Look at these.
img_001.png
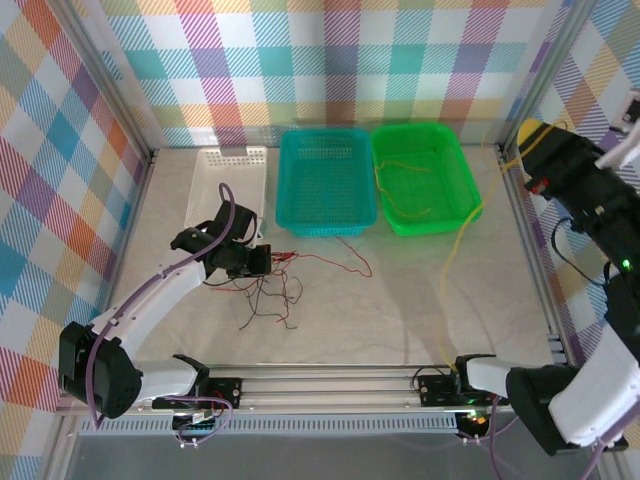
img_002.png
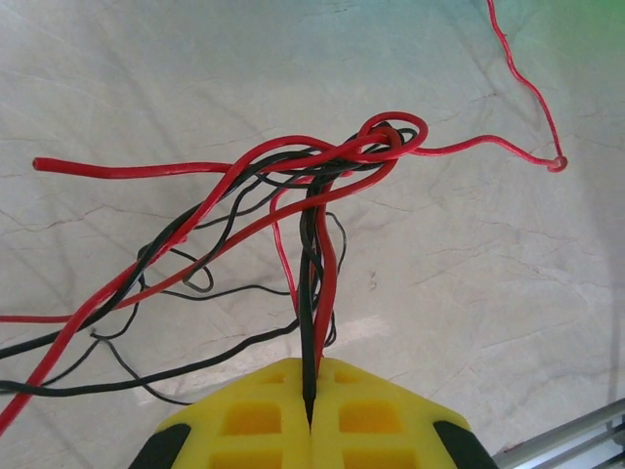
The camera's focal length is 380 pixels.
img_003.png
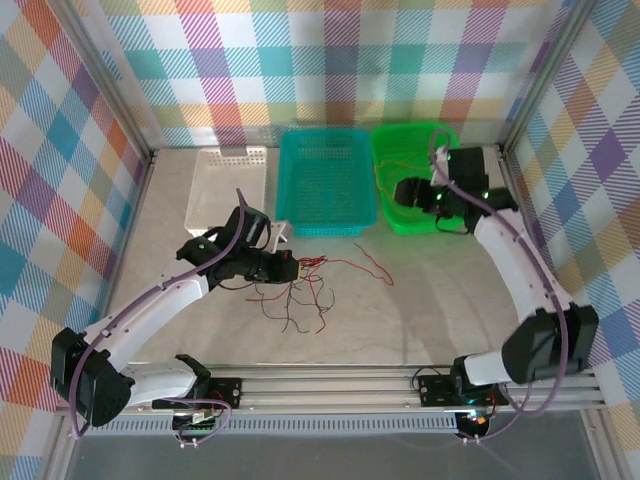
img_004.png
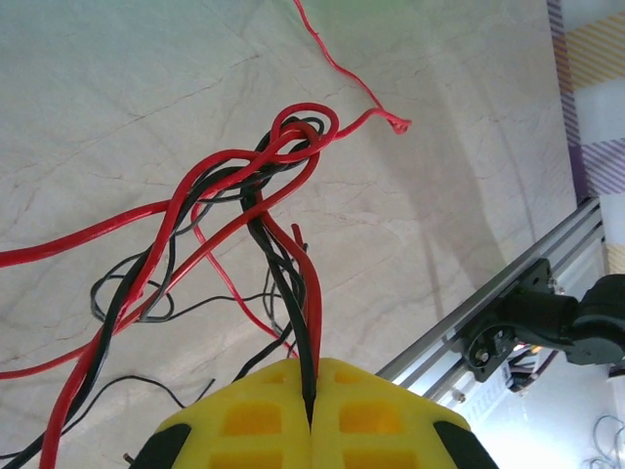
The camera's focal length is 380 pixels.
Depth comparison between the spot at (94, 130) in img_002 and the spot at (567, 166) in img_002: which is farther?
spot at (567, 166) in img_002

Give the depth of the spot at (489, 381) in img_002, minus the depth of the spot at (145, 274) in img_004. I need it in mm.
188

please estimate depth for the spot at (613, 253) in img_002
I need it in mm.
329

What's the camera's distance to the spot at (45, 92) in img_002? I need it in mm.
180

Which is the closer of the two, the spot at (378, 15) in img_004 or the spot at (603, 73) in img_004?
spot at (378, 15) in img_004

